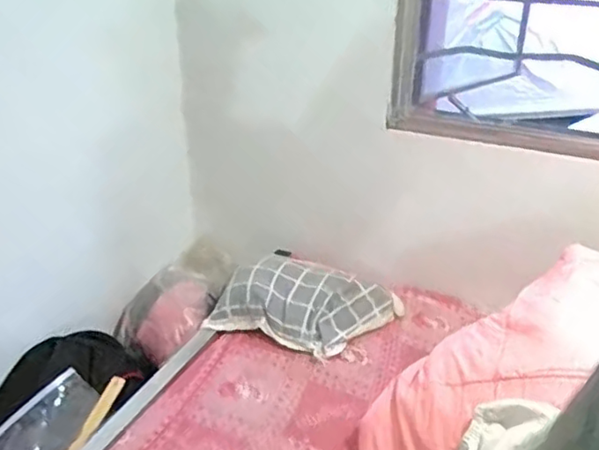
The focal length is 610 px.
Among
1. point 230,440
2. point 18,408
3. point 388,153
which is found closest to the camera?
point 230,440

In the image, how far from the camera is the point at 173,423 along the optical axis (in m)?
1.290

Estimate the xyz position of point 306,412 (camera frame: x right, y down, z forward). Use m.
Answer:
(0.017, 0.407, 1.332)

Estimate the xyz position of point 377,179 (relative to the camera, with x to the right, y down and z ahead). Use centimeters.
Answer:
(26.9, -15.6, 209.3)

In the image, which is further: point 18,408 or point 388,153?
point 388,153

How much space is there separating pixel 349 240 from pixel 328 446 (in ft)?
3.413

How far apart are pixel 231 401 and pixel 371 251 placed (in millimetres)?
907

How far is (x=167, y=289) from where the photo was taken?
174.4 cm

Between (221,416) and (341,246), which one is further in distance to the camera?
(341,246)

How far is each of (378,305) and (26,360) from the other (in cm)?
86.4

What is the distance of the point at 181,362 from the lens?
1446 mm

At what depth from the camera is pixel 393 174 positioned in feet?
6.574

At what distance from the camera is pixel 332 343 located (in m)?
1.492

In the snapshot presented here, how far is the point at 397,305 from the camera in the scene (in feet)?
5.285

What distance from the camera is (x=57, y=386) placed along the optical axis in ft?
4.750

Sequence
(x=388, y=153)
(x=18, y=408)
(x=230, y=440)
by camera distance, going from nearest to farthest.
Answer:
(x=230, y=440) → (x=18, y=408) → (x=388, y=153)

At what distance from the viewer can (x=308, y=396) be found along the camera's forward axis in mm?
1360

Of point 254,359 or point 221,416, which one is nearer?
point 221,416

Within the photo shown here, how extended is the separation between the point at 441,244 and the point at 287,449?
0.960 m

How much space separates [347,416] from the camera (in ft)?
4.367

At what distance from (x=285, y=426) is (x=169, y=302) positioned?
0.586 meters

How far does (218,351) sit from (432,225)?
0.859 m

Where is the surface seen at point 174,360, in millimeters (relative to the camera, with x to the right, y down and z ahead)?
(-291, 316, 1449)
